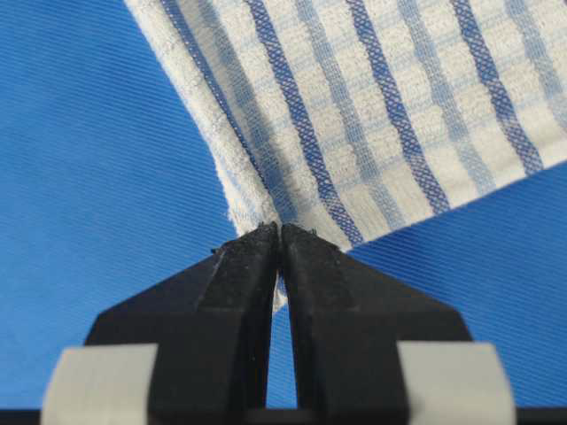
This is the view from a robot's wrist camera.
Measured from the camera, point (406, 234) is 0.181m away.
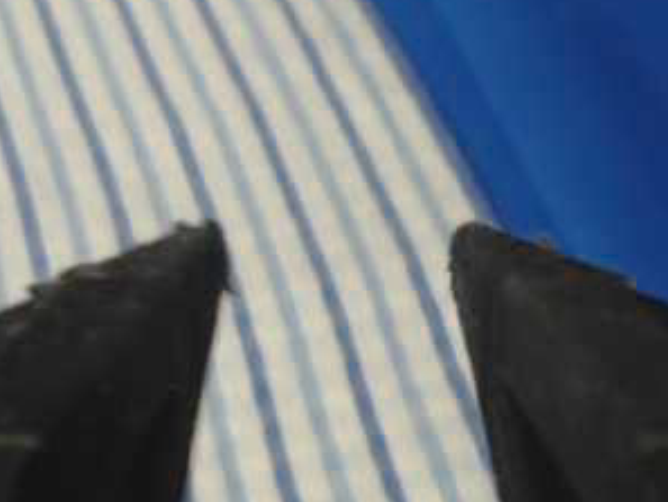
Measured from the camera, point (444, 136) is 0.462m away.
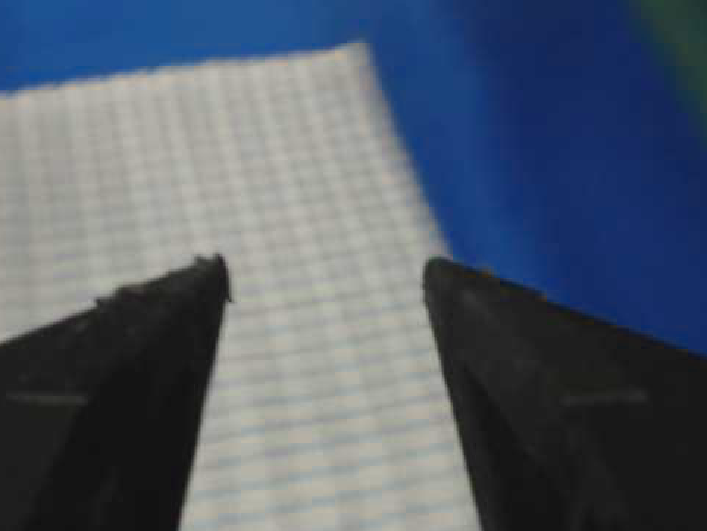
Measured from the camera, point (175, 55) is 0.555m away.
